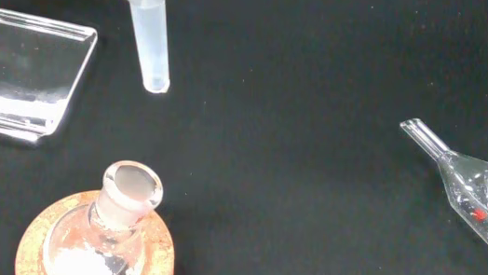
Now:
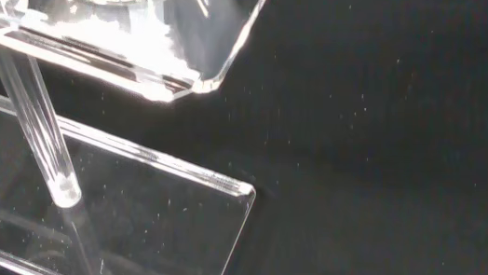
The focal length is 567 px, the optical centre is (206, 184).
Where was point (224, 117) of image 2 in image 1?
out of view
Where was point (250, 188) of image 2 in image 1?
[93, 31]
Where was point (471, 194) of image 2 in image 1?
[272, 26]
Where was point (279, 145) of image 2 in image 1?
[118, 2]
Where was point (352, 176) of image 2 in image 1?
[179, 20]
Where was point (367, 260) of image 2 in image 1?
[191, 76]
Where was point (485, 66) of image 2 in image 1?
out of view
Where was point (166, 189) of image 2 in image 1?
[20, 37]
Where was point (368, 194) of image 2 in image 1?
[191, 32]
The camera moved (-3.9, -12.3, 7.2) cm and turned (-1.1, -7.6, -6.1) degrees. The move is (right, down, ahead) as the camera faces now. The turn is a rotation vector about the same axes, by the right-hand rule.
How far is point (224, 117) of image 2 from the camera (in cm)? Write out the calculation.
Match in image 1: out of view, so can't triangulate
Estimated depth: about 36.6 cm
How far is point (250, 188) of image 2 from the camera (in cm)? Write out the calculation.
Match in image 1: (93, 31)
Lens distortion: small
Corrected for the turn = (93, 31) rotated by (1.1, 7.6, 6.1) degrees = (186, 15)
Parallax in y = 15 - 188 = -173 px
Pixels from centre = 15 - 184 = -169 px
Depth = (focal length * move down - pixels from centre * move ahead) / parallax = (567 * (-12.3) - (-169) * 7.2) / (-173) = (-6974.1 - (-1216.8)) / (-173) = -5757.3 / (-173) = 33.3 cm
